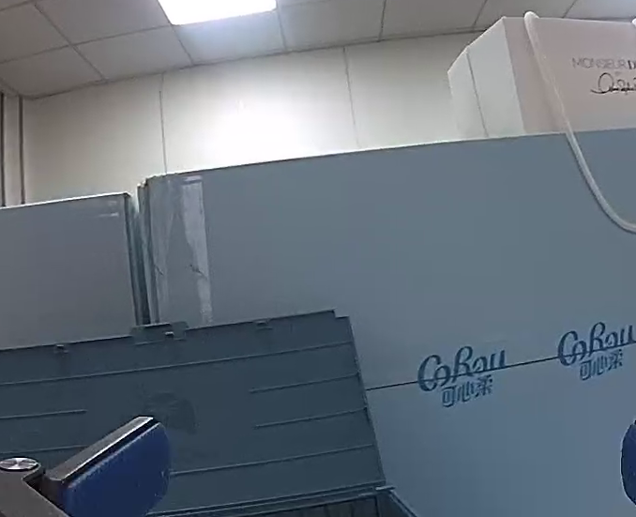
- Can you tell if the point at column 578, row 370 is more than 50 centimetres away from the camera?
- no
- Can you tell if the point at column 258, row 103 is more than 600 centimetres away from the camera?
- no
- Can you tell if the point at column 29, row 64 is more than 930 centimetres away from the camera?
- no
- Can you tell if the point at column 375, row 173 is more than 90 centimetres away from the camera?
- no
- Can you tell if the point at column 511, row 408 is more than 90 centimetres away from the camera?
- no
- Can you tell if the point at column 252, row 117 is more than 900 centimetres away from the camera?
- no
